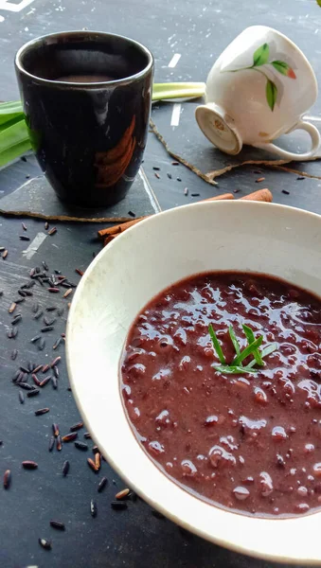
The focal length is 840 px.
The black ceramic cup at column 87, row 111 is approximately 7.1 centimetres in width.
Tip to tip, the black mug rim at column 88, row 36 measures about 7.8 centimetres.
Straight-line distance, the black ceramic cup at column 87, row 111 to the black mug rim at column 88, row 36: 6.8 centimetres.
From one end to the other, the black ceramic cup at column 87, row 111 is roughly 10.0 centimetres.
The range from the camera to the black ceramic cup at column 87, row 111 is 45.7 centimetres.
